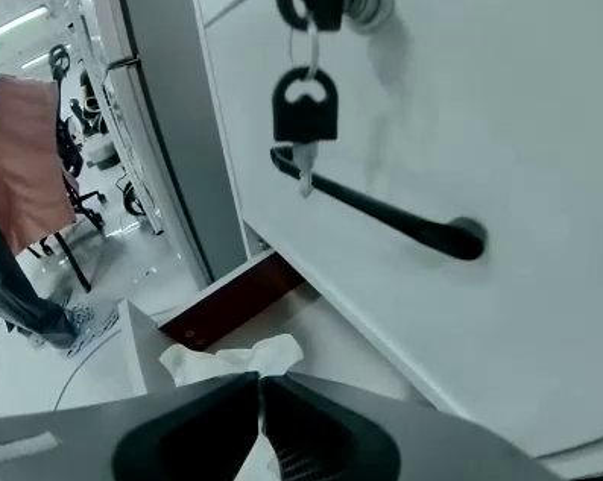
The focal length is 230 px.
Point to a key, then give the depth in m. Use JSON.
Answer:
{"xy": [303, 110], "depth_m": 0.067}

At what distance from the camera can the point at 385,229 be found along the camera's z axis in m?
0.103

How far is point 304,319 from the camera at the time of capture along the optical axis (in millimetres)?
328

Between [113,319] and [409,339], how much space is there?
93.7 cm

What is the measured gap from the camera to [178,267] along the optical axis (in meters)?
0.853

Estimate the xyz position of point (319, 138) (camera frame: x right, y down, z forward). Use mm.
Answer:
(6, -33, 73)

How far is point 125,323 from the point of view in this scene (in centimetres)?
17.6

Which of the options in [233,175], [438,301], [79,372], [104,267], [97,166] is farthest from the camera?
[97,166]

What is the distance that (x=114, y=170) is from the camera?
2094mm

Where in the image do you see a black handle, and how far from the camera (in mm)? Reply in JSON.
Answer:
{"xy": [383, 219], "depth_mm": 79}

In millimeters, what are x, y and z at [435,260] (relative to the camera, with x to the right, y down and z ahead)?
(54, 7, 87)

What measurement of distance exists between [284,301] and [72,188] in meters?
1.354

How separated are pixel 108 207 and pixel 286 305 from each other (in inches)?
70.74

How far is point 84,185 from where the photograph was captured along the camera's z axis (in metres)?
1.860

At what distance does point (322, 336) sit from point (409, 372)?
7.73 inches

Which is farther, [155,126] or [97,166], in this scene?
[97,166]

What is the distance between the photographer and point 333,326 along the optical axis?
317 millimetres

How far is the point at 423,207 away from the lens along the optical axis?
0.081m

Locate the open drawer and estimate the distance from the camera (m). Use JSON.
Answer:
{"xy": [236, 295], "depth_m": 0.285}

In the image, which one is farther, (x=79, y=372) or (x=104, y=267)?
(x=104, y=267)
